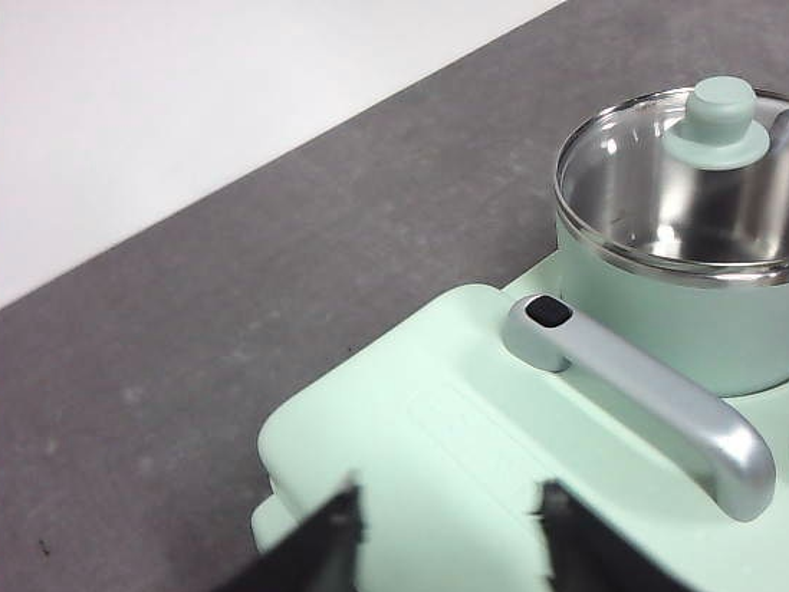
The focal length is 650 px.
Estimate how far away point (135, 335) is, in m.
0.538
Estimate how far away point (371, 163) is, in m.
0.662
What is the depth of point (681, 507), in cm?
27.3
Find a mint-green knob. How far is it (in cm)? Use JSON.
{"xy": [717, 135], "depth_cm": 31.0}
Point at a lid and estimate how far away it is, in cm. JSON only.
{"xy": [772, 157], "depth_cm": 33.8}
